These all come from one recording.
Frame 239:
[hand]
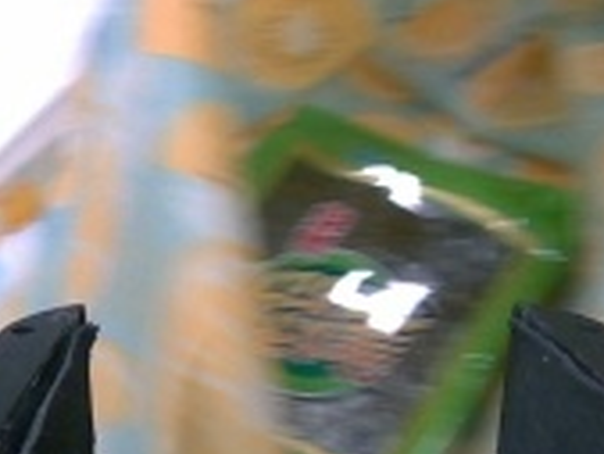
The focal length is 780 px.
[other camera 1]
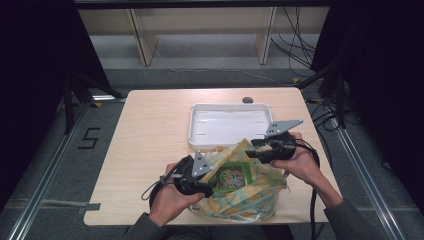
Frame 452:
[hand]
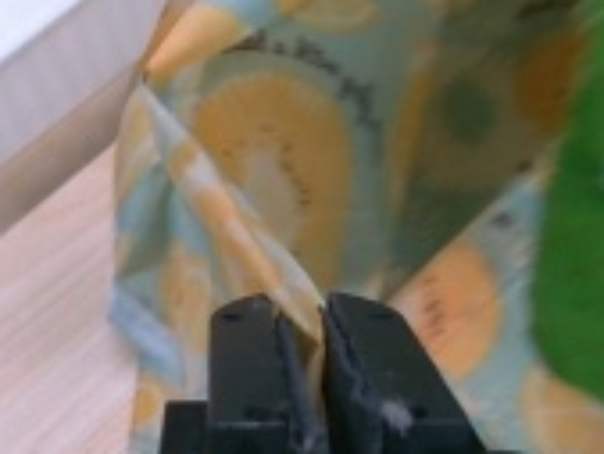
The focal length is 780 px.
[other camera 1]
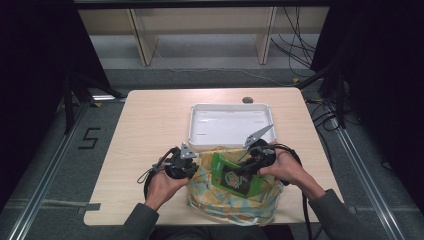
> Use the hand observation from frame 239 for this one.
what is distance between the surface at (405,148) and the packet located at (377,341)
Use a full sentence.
The surface at (405,148) and the packet located at (377,341) sit about 0.072 m from each other.
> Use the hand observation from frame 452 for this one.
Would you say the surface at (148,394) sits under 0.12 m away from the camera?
no
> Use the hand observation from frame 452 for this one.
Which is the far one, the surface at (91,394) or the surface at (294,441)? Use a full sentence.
Between the surface at (91,394) and the surface at (294,441), the object deeper in the scene is the surface at (91,394).
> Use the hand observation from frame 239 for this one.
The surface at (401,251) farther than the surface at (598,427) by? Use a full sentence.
Behind the surface at (598,427), at a greater camera distance, sits the surface at (401,251), by 0.165 m.
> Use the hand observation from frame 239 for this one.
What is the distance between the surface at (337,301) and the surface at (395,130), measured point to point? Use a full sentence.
A string stretched from the surface at (337,301) to the surface at (395,130) would measure 0.066 m.
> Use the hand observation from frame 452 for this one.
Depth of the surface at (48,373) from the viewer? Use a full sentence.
In camera coordinates, the surface at (48,373) has a depth of 0.173 m.
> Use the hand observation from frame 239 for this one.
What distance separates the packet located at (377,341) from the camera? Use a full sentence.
The packet located at (377,341) lies at roughly 0.227 m from the camera.
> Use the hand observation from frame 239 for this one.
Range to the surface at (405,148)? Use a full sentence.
The distance from the camera to the surface at (405,148) is 0.266 m.
